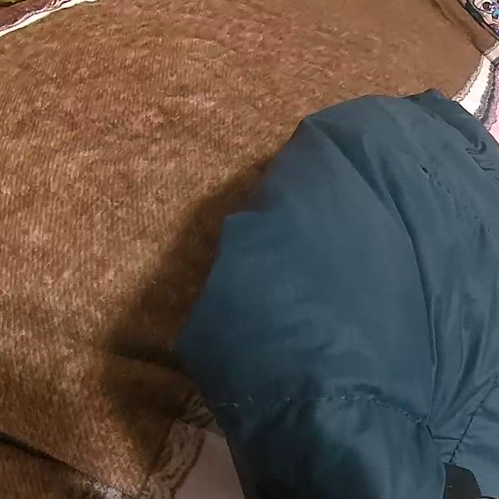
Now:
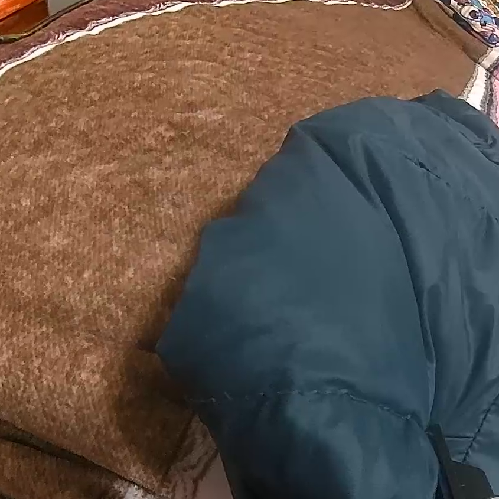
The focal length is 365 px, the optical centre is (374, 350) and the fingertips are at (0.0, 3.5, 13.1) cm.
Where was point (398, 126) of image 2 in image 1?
[402, 127]
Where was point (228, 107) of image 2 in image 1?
[222, 93]
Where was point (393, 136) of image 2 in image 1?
[398, 138]
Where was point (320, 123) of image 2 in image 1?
[332, 119]
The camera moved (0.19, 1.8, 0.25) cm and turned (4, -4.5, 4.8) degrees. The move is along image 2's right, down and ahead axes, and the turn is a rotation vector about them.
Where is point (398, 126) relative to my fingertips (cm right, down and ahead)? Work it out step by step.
Match in image 1: (402, 127)
Lens distortion: too large to triangulate
Estimated depth ≈ 15.9 cm
Right of the camera ≈ 1.3 cm
Down from the camera ≈ -11.3 cm
From the fingertips = (right, down, depth) - fingertips = (1.3, -11.3, 15.9) - (0.0, 3.5, 13.1) = (1.3, -14.8, 2.8) cm
Is that point where the fingertips would close? no
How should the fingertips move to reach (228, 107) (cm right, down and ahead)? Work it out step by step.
Match in image 1: (222, 93)
Lens distortion: large, but it has little effect on this depth
Corrected for the turn = (222, 93) rotated by (-4, 4.5, -4.8) degrees = (242, 147)
Shift in y = 147 - 107 = 40 px
Pixels from centre = 147 - 350 = -203 px
Depth = (focal length · move down - pixels from centre · move ahead) / shift = (365 · 1.8 - (-203) · 0.25) / 40 = (657 - (-50.75)) / 40 = 707.75 / 40 = 17.7 cm
Right of the camera ≈ -9.1 cm
Down from the camera ≈ -15.2 cm
From the fingertips = (right, down, depth) - fingertips = (-9.1, -15.2, 17.7) - (0.0, 3.5, 13.1) = (-9.1, -18.7, 4.6) cm
Is that point where the fingertips would close? no
